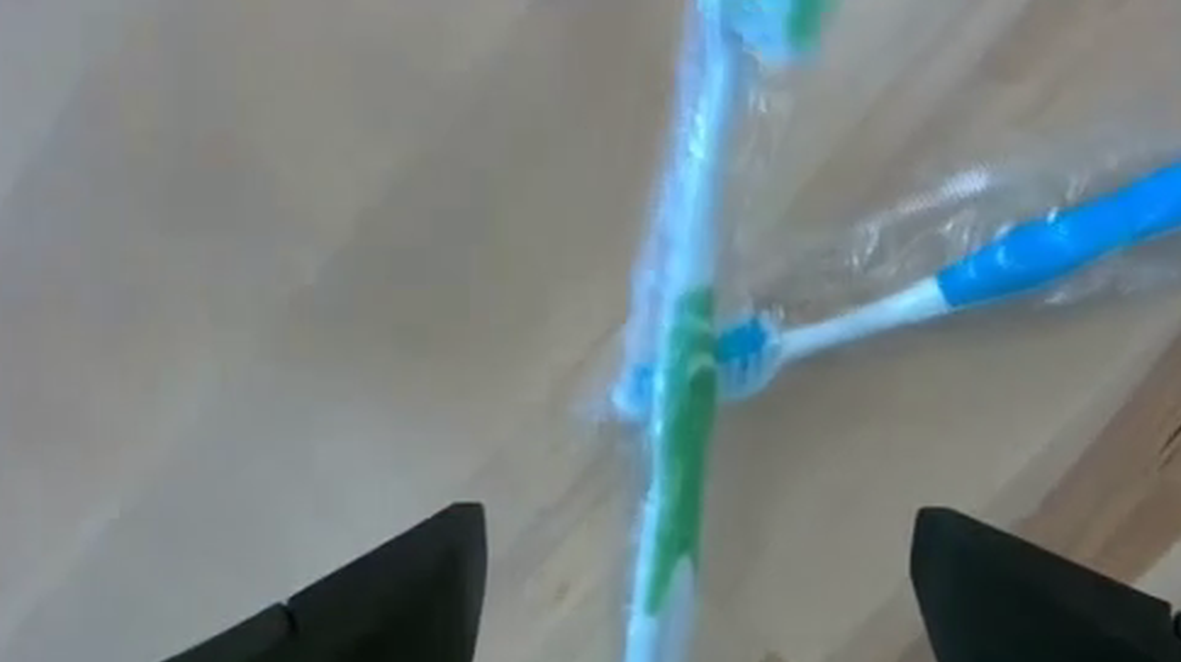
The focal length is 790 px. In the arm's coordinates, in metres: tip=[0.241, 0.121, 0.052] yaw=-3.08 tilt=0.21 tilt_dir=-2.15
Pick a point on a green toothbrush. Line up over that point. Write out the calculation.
Green toothbrush: at (675, 436)
Going straight down, the gripper lands at: (664, 490)
Offset right in the picture: about 0.002 m
Offset up in the picture: about 0.011 m
Picture right, in the arm's axes = (cos(yaw), sin(yaw)) = (cos(-3.08), sin(-3.08)) = (-0.998, -0.062)
Picture up, in the arm's axes = (-sin(yaw), cos(yaw)) = (0.062, -0.998)
Move = offset right * picture right + offset up * picture up = 0.002 * (-0.998, -0.062) + 0.011 * (0.062, -0.998) = (-0.001, -0.011) m
Target = tip + move = (0.241, 0.121) + (-0.001, -0.011) = (0.240, 0.110) m
Length of the move = sqrt((-0.001)^2 + (-0.011)^2) = 0.011 m
Lined up to begin with (within 0.02 m)? 0.011 < 0.02, so yes
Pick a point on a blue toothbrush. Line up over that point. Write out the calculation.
Blue toothbrush: at (1065, 227)
Going straight down, the gripper lands at: (664, 490)
Offset right in the picture: about 0.076 m
Offset up in the picture: about 0.047 m
Picture right, in the arm's axes = (cos(yaw), sin(yaw)) = (cos(-3.08), sin(-3.08)) = (-0.998, -0.062)
Picture up, in the arm's axes = (-sin(yaw), cos(yaw)) = (0.062, -0.998)
Move = offset right * picture right + offset up * picture up = 0.076 * (-0.998, -0.062) + 0.047 * (0.062, -0.998) = (-0.073, -0.052) m
Target = tip + move = (0.241, 0.121) + (-0.073, -0.052) = (0.168, 0.069) m
Length of the move = sqrt((-0.073)^2 + (-0.052)^2) = 0.090 m
Lined up to begin with (within 0.02 m)? 0.090 >= 0.02, so no
